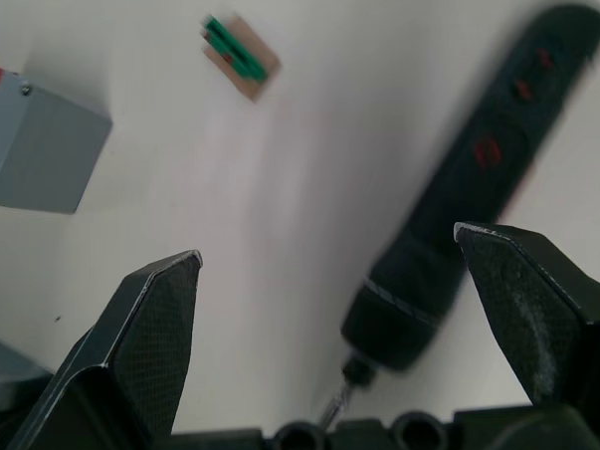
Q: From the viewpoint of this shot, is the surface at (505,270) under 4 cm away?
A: No.
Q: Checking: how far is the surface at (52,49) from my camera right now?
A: 24.2 cm.
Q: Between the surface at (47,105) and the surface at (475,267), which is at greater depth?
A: The surface at (47,105).
